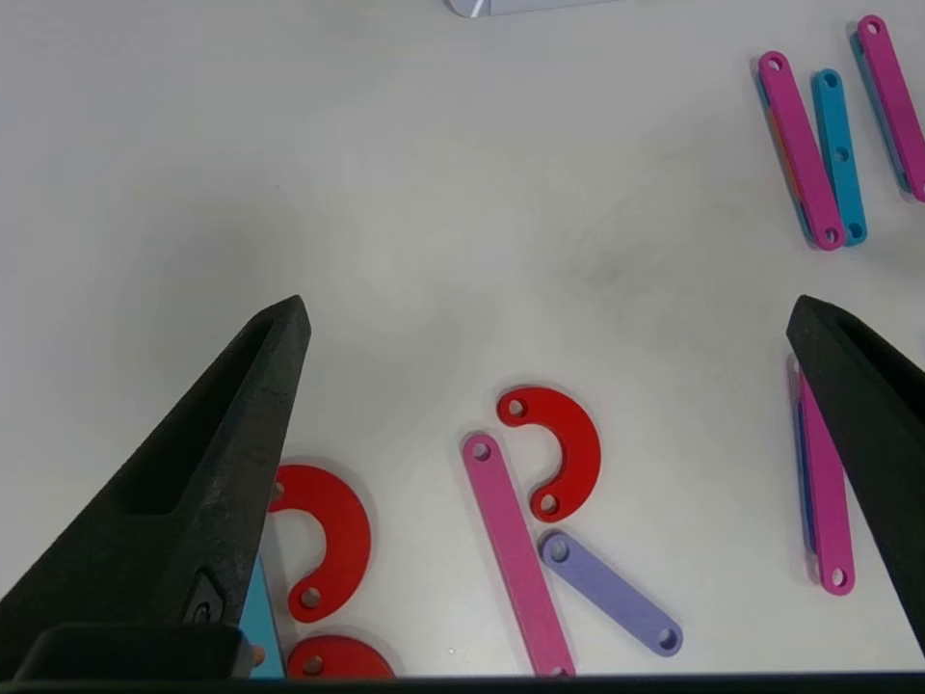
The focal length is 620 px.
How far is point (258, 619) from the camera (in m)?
0.27
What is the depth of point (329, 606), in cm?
28.1
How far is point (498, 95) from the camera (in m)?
0.35
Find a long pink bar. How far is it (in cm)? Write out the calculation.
Pixel: (786, 112)
Edges: (767, 53), (832, 249)
Size in pixels = √((832 − 767)² + (249 − 53)²) = 206 px
Real size ≈ 13.3 cm
Depth = focal length × real size / size in pixels = 620 × 13.3 / 206 = 40.0 cm
